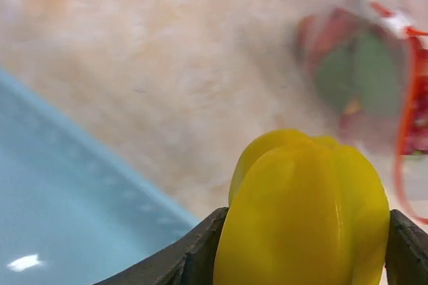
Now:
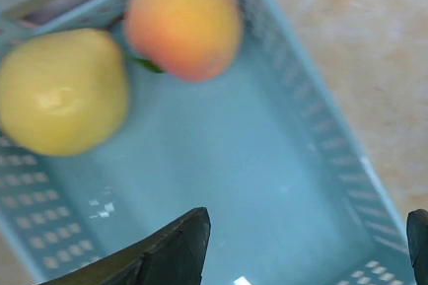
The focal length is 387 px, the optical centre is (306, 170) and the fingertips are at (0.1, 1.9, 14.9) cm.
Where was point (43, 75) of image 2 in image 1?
out of view
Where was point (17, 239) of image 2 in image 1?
out of view
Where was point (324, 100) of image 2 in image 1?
[63, 128]
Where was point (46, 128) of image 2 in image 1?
out of view
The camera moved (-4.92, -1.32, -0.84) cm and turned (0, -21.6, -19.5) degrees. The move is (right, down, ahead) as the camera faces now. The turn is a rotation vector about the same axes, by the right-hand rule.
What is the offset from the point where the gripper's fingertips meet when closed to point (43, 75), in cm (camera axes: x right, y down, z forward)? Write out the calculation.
Same point in image 1: out of view, so can't triangulate
Estimated depth ≈ 23.5 cm
Right of the camera ≈ -16.2 cm
Down from the camera ≈ -5.8 cm
From the fingertips = (right, down, depth) − fingertips = (-16.2, -5.8, 23.5) − (0.1, 1.9, 14.9) = (-16.3, -7.7, 8.6) cm
Between the fingers? no
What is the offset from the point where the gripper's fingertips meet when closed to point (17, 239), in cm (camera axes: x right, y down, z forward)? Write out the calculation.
Same point in image 1: out of view, so can't triangulate
Estimated depth ≈ 22.2 cm
Right of the camera ≈ -16.9 cm
Down from the camera ≈ 4.0 cm
From the fingertips = (right, down, depth) − fingertips = (-16.9, 4.0, 22.2) − (0.1, 1.9, 14.9) = (-17.0, 2.1, 7.3) cm
Between the fingers? no
